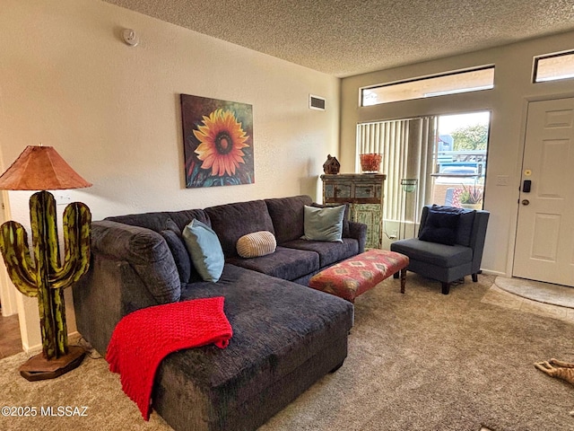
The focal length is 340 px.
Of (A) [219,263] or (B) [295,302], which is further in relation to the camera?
(A) [219,263]

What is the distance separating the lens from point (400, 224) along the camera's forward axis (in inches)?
184

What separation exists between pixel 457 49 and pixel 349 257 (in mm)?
2569

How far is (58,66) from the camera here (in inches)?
91.0

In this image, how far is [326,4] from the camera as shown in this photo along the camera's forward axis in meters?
2.58

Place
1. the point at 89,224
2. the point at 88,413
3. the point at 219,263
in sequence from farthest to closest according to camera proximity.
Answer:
the point at 219,263
the point at 89,224
the point at 88,413

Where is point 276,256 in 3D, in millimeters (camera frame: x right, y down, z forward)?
(-94, 373, 3072)

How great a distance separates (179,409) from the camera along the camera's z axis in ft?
4.93

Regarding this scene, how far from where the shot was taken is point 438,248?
136 inches

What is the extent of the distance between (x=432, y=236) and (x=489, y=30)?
206 centimetres

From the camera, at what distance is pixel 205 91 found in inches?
127

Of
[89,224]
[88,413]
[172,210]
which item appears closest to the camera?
[88,413]

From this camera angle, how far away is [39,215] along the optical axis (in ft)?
6.46

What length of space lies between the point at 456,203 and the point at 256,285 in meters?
3.04

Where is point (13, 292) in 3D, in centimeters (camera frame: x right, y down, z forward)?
(-230, 64, 282)

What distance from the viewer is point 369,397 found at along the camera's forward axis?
6.11 feet

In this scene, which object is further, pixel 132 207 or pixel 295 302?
pixel 132 207

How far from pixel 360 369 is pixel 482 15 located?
2.97 meters

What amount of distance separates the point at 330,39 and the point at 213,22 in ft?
3.73

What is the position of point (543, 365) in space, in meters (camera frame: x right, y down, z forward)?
(1.63, 0.95, 2.12)

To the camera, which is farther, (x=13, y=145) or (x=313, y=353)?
(x=13, y=145)

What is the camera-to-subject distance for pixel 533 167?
3.56 metres

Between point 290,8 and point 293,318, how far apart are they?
2.33 m
